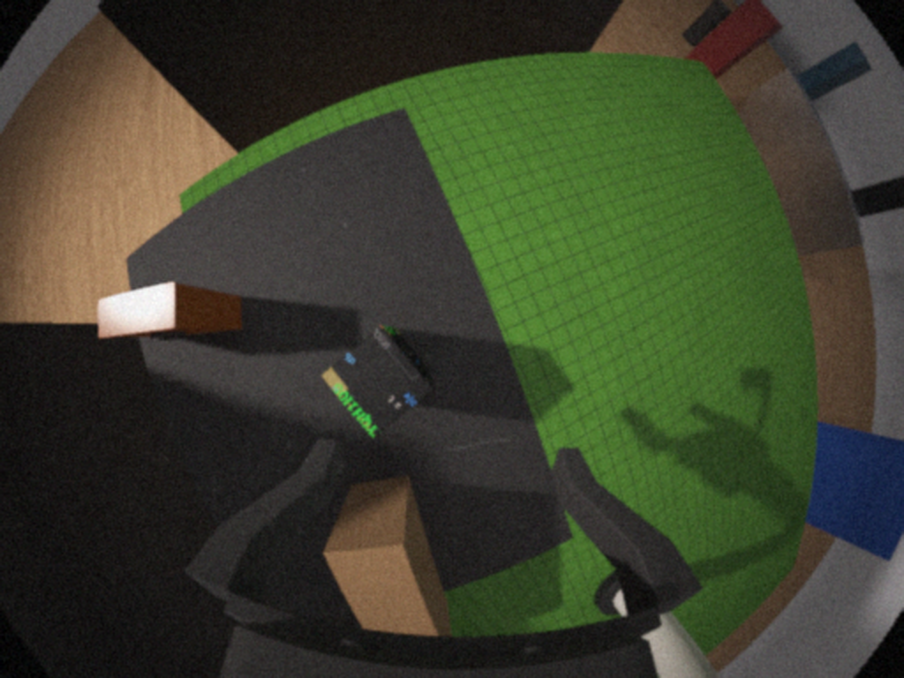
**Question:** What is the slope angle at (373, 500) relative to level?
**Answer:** 90°

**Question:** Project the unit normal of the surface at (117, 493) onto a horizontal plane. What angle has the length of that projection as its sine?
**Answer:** 90°

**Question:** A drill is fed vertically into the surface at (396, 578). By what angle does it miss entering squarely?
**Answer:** 0°

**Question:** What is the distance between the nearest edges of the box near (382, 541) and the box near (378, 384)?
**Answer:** 2.8 inches

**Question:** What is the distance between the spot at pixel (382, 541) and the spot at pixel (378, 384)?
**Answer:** 4.1 inches

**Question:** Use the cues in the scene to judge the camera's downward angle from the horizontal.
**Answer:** 84°

